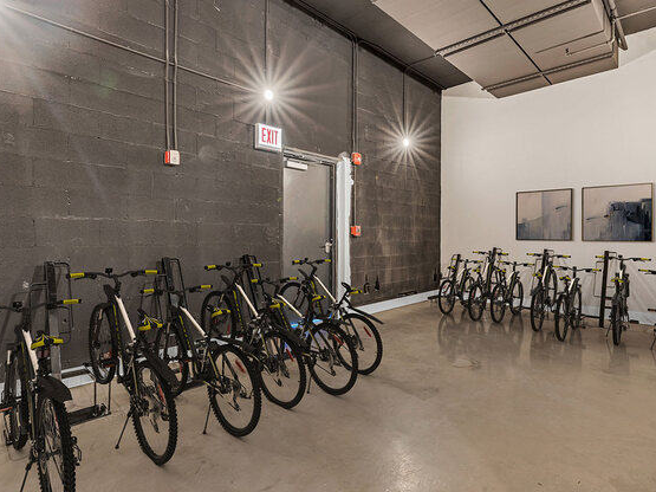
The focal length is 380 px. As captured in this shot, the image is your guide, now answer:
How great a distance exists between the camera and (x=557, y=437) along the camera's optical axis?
2234 millimetres

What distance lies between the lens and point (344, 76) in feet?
17.4

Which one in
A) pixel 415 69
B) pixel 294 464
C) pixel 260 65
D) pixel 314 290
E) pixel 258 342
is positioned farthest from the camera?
pixel 415 69

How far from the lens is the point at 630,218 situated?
202 inches

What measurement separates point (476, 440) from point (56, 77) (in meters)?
3.85

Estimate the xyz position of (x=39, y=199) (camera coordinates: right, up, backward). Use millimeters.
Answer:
(-2142, 346, -2767)

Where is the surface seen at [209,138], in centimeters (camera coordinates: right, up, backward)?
(-119, 107, -375)

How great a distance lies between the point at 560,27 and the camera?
13.3 ft

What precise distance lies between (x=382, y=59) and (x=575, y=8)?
109 inches

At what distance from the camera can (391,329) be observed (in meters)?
4.77

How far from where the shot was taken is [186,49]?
3.56 m

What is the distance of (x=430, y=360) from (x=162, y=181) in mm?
3013

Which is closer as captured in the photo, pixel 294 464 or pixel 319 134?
pixel 294 464

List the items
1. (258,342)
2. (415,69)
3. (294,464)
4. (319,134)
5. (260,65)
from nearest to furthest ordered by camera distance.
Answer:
(294,464), (258,342), (260,65), (319,134), (415,69)

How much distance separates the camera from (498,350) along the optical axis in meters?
3.89

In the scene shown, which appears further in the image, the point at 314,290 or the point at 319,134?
the point at 319,134

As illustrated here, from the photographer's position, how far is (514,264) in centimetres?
532

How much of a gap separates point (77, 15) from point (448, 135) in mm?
5883

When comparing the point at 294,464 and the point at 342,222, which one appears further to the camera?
the point at 342,222

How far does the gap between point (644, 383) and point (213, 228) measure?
399cm

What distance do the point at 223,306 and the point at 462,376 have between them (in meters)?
2.29

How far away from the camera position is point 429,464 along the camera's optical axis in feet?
6.43

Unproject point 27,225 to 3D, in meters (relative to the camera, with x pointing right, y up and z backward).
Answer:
(-2.19, 0.15, -2.72)
